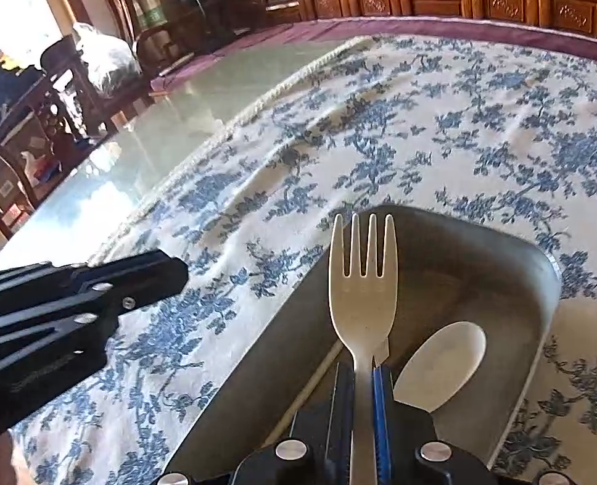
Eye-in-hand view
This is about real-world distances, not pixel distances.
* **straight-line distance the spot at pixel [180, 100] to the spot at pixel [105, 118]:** 0.847 m
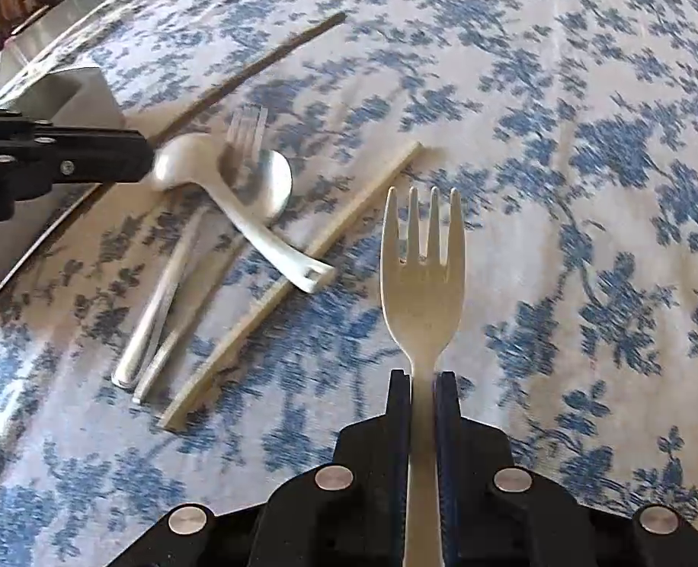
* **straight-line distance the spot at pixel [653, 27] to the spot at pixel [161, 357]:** 0.461 m
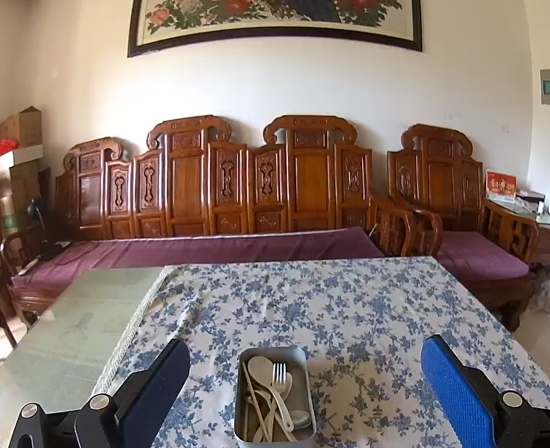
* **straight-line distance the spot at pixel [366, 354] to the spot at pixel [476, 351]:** 0.276 m
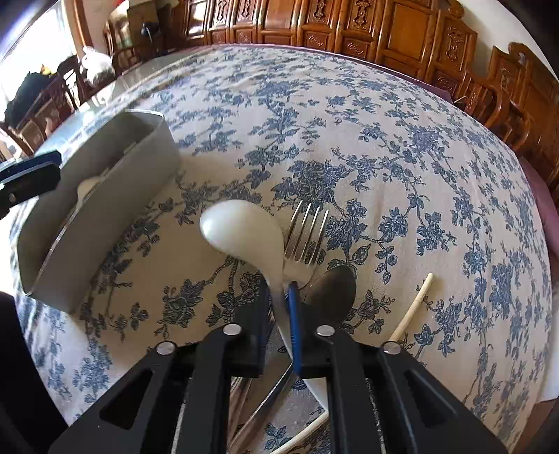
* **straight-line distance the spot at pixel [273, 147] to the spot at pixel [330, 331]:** 0.180 m
